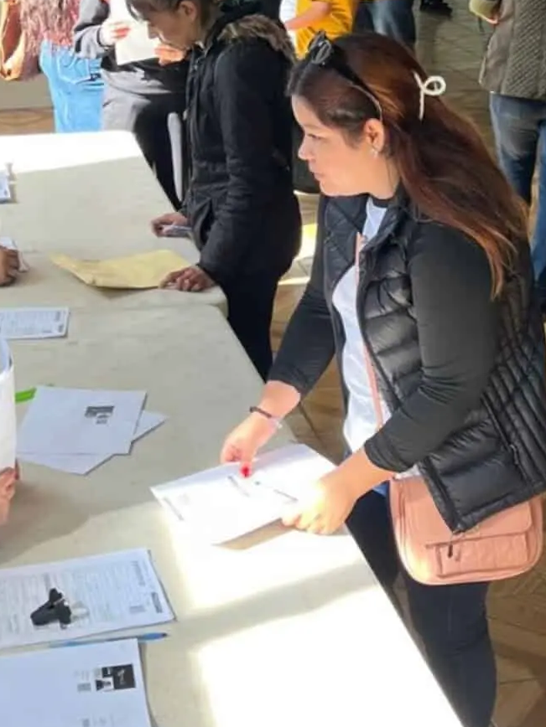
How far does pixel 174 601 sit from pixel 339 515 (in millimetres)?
268

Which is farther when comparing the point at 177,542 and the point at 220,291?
the point at 220,291

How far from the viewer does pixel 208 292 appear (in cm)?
275

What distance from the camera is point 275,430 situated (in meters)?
2.08

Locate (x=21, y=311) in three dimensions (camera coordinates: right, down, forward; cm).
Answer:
(-50, -10, 265)

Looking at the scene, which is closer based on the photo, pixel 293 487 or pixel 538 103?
pixel 293 487

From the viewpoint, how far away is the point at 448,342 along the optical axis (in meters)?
1.75

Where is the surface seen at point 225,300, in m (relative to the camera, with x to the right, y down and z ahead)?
(-0.10, -0.13, 2.75)

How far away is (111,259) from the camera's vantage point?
9.80 feet

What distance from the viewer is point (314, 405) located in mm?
3961

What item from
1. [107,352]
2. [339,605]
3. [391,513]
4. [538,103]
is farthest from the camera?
[538,103]

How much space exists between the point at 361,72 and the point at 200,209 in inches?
47.2

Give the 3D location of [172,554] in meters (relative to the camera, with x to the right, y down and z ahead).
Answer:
(-0.13, 0.25, 1.80)

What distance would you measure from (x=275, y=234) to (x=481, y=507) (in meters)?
1.10

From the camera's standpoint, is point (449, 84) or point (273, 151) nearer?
point (273, 151)

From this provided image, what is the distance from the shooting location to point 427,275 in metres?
1.74

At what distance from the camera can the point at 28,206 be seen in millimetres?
3378

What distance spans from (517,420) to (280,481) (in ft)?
1.15

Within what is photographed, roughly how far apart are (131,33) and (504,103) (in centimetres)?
125

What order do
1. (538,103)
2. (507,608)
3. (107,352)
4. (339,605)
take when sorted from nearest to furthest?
(339,605) < (107,352) < (507,608) < (538,103)

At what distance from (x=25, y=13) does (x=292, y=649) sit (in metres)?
3.48

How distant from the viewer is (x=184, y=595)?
5.59 ft

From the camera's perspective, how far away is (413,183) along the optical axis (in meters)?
1.75
